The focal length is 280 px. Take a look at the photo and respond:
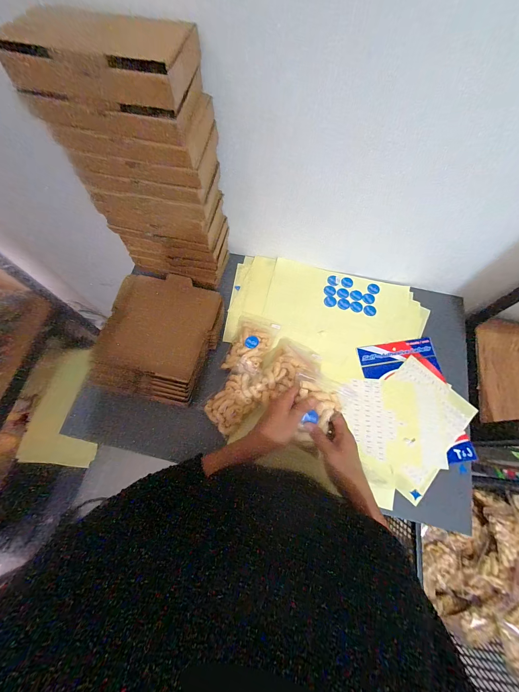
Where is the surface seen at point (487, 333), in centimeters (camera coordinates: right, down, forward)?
(51.8, -2.9, 63.4)

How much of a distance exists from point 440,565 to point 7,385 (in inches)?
48.80

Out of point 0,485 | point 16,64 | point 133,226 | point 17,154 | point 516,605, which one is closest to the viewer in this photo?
point 16,64

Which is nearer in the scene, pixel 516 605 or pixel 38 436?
pixel 516 605

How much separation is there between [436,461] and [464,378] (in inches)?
7.66

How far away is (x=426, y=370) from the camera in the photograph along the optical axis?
1.931ft

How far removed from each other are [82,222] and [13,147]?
29.1 cm

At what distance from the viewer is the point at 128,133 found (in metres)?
0.356

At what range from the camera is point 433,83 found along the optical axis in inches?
18.29

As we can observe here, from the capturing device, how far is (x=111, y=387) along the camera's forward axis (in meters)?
0.597

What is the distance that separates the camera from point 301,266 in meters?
0.675

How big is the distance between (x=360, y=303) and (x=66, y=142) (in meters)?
0.586

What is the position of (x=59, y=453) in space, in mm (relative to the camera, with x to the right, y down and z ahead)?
(-915, 491, 1277)

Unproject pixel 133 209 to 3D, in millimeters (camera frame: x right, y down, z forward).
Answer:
(-221, -239, 491)

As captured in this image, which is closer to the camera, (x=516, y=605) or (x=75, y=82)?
(x=75, y=82)

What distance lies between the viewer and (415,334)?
62.5 centimetres

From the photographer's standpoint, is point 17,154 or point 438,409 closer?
point 438,409

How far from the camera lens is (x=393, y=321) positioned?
0.629 meters

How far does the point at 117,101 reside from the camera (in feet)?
1.058

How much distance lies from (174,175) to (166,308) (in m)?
0.326

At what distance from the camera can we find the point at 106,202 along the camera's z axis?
0.477 m

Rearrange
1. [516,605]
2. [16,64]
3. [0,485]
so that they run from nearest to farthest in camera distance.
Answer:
[16,64], [516,605], [0,485]

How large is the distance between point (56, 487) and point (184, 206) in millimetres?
1434
